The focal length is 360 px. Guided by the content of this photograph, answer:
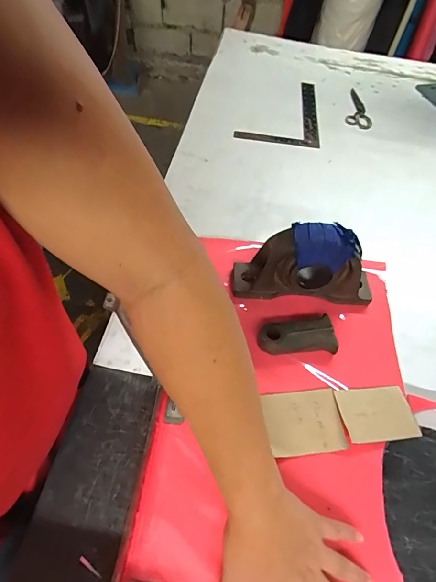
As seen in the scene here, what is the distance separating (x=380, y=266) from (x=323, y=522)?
43.9 cm

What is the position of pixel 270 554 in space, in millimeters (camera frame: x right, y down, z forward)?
(47, 236, 320)

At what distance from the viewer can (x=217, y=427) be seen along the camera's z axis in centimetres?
28.4

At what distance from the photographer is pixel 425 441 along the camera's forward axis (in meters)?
0.47

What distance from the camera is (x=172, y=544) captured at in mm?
374

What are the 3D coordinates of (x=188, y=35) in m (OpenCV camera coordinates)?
(-0.184, -1.599, 2.241)

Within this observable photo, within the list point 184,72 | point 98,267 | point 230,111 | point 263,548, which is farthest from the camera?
point 184,72

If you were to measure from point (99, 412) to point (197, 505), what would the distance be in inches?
6.72

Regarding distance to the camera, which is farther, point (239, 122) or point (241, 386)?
point (239, 122)

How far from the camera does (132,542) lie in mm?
374

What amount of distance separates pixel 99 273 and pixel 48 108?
0.10 m

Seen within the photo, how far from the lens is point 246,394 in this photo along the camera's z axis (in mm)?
291

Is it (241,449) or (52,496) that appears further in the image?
(52,496)

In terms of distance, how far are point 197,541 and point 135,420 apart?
0.16m

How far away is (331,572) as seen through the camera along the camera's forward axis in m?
0.35

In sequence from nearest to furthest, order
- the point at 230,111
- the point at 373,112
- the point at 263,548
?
1. the point at 263,548
2. the point at 373,112
3. the point at 230,111

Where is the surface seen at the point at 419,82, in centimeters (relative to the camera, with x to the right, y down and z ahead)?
(64.8, -67.1, 115.3)

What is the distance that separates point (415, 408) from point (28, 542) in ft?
1.63

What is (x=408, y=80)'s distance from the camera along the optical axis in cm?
112.2

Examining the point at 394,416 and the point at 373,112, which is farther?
the point at 373,112

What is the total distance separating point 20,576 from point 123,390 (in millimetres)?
212

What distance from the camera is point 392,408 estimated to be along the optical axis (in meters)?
0.47

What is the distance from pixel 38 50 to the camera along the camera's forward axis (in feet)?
0.54
